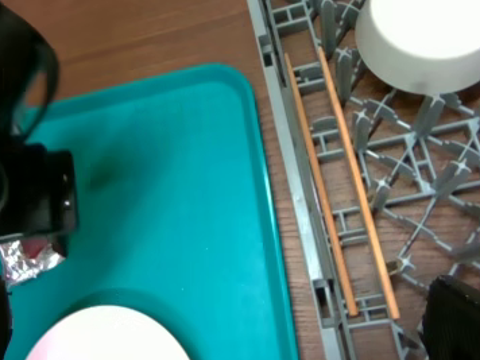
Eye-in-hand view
The side of the gripper that the teal tray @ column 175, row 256 is on is the left.
The silvery wrapper @ column 23, row 267 sits 40.5 centimetres from the gripper's fingertips.
The along-axis distance from the fingertips to the teal tray works out to 25.9 centimetres.
